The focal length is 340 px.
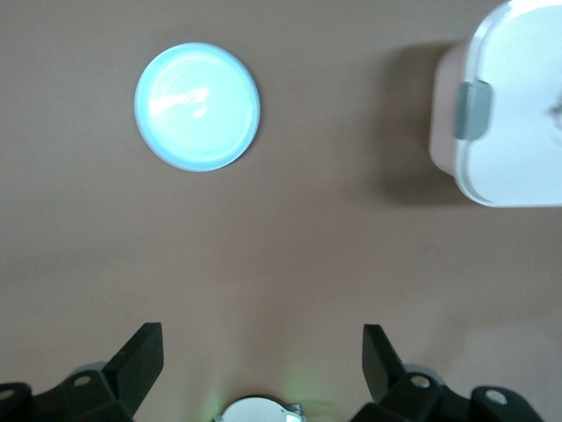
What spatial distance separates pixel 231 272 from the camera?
0.616m

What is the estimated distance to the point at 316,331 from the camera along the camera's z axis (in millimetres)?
660

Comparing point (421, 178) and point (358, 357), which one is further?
point (358, 357)

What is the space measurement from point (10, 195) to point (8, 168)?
46 mm

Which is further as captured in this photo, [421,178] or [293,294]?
[293,294]

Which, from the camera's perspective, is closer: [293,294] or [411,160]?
[411,160]

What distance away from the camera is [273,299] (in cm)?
63.5

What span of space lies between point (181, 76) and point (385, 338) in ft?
1.628

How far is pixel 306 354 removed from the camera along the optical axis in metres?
0.675

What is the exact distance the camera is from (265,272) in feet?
2.028

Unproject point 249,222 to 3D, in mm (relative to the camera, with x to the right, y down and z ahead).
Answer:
(-59, 14, 590)

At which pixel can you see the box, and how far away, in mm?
(500, 115), 399 mm

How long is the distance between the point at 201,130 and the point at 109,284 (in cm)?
32.9

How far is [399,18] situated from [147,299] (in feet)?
2.067

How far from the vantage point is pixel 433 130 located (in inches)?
20.92

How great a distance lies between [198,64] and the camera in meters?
0.507

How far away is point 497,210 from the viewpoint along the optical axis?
60.0 cm

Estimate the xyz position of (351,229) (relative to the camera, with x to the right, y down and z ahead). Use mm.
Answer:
(120, 27, 601)
